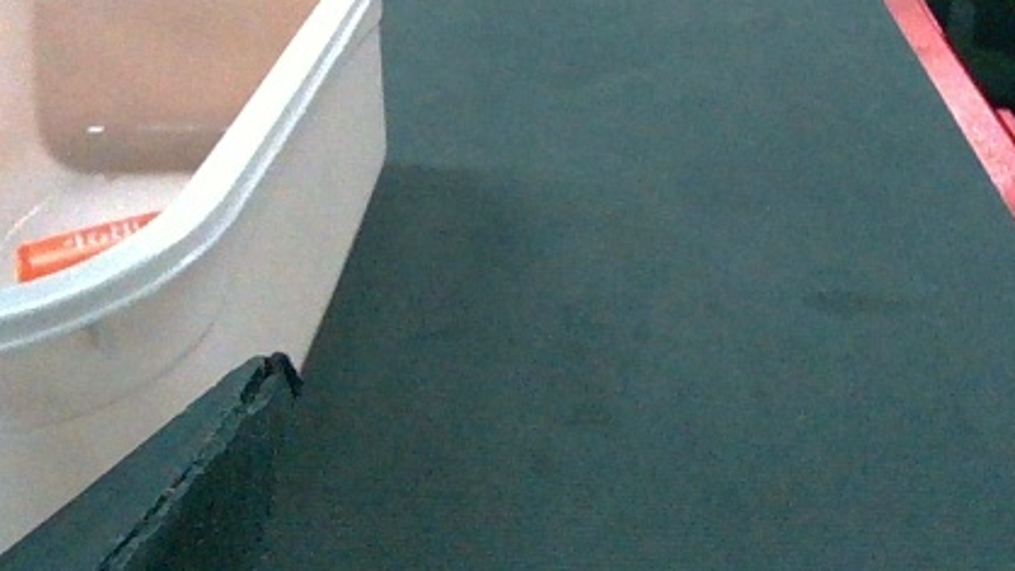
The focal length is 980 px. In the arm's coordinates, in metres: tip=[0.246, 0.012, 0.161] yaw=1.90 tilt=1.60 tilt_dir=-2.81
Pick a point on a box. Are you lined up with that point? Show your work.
Box: at (91, 411)
Spot straight below the gripper: below the picture
Offset right in the picture ≈ -0.140 m
Offset up in the picture ≈ 0.110 m
Picture right, in the arm's axes = (cos(yaw), sin(yaw)) = (cos(1.90), sin(1.90)) = (-0.323, 0.946)
Picture up, in the arm's axes = (-sin(yaw), cos(yaw)) = (-0.946, -0.323)
Move = offset right · picture right + offset up · picture up = -0.140 · (-0.323, 0.946) + 0.110 · (-0.946, -0.323) = (-0.059, -0.168) m
New position = tip + move = (0.246, 0.012) + (-0.059, -0.168) = (0.187, -0.156) m
Distance to move = √((-0.059)² + (-0.168)²) = 0.178 m
Lined up (within 0.02 m)? 0.178 ≥ 0.02, so no
